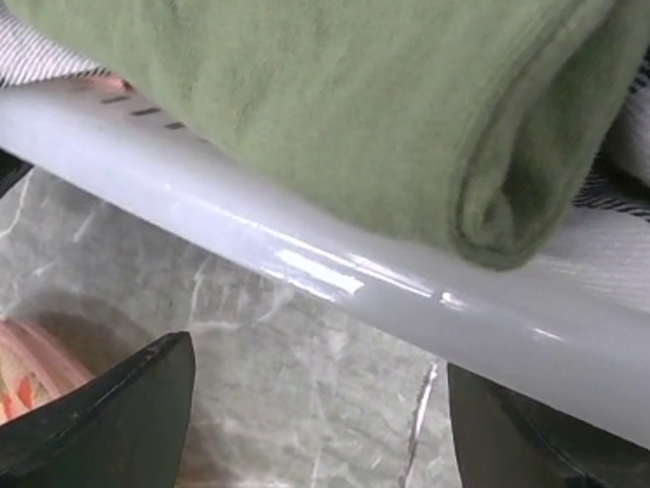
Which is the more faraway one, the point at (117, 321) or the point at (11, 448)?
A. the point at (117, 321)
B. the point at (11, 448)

A.

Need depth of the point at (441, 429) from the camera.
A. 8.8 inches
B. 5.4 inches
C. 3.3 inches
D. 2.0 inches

A.

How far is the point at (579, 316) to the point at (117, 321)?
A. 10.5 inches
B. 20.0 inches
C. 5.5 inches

A.

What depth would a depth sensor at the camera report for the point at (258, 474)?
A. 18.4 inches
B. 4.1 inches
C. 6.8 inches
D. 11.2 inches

D.

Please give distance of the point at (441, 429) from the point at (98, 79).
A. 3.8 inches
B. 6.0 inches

B.

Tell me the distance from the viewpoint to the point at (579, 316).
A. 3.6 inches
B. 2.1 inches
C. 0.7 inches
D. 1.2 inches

A.

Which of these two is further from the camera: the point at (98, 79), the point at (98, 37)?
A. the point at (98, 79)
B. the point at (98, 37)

A.

